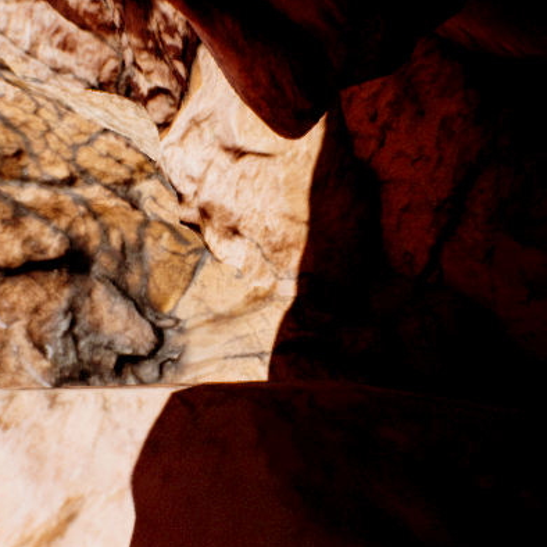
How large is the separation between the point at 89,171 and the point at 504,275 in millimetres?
13706

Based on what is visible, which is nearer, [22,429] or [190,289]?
[22,429]

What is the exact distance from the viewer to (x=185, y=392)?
5618mm

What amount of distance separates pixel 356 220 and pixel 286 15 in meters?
9.99

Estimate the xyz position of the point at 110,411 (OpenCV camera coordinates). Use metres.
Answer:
(-2.14, 1.79, 5.68)

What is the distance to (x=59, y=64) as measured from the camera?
99.3 feet

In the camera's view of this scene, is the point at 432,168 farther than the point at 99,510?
Yes

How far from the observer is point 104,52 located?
28.0m

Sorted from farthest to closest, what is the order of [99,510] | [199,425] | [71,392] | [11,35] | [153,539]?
[11,35] → [71,392] → [199,425] → [99,510] → [153,539]

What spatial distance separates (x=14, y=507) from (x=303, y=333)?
32.1 feet

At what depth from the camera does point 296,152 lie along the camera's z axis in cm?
1532

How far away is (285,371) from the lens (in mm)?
12387

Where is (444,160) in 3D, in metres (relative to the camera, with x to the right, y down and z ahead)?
(4.60, -3.13, 12.55)

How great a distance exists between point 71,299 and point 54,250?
69.0 inches

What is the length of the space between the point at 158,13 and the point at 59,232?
10386 millimetres

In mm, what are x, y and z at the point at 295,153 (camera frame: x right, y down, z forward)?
(693, -4188, 15314)

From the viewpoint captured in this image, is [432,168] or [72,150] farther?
[72,150]

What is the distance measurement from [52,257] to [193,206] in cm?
542

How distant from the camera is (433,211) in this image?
13.2 metres

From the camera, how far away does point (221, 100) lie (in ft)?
53.9

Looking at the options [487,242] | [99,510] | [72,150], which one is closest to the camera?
[99,510]

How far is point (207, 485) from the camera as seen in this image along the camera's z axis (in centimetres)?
448

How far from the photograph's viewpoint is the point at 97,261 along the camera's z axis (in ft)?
48.8
